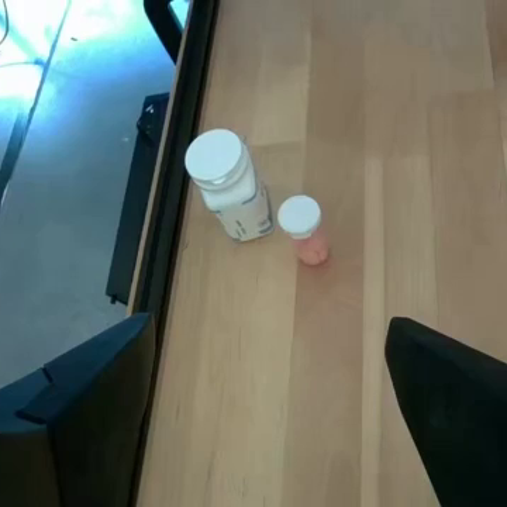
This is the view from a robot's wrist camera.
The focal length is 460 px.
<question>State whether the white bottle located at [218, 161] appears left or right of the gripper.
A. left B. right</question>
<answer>A</answer>
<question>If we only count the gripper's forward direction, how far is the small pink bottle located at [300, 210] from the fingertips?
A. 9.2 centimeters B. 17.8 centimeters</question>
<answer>B</answer>
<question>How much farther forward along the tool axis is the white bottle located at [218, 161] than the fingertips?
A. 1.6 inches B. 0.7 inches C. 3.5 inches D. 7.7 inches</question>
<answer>D</answer>
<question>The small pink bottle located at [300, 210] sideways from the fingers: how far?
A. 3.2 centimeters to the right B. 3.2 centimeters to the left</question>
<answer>A</answer>
